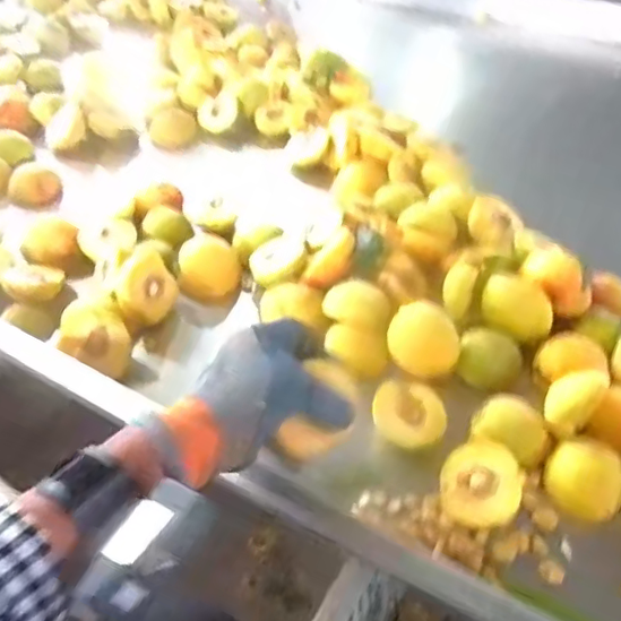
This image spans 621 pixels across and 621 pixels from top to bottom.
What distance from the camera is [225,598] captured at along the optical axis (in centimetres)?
84.3

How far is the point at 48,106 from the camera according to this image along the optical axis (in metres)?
0.900

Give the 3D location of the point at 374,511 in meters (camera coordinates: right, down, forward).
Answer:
(0.048, 0.149, 0.486)

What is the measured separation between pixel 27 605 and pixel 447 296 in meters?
0.415

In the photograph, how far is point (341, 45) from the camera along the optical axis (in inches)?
51.22

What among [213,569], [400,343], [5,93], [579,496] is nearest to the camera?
[579,496]

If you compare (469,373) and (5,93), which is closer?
(469,373)

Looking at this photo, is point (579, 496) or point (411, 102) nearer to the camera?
point (579, 496)

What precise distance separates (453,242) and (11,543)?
0.496 meters

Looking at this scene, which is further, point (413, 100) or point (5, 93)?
point (413, 100)

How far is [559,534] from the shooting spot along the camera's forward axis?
1.541 ft

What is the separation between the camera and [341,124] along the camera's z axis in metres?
0.816

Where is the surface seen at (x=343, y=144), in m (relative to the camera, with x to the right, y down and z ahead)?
(0.040, -0.204, 0.812)

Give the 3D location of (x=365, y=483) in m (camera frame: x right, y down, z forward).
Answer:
(0.042, 0.130, 0.495)

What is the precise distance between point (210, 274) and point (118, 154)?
0.323m

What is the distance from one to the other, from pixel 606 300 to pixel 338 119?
390 millimetres

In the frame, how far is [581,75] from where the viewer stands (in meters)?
1.093

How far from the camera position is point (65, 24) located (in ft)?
3.661

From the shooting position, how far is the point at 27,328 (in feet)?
2.120

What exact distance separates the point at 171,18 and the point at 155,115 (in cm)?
35.7

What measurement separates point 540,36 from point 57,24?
0.814 m

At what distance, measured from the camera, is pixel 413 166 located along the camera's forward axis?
775 millimetres

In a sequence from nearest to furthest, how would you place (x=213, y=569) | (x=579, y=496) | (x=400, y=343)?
1. (x=579, y=496)
2. (x=400, y=343)
3. (x=213, y=569)
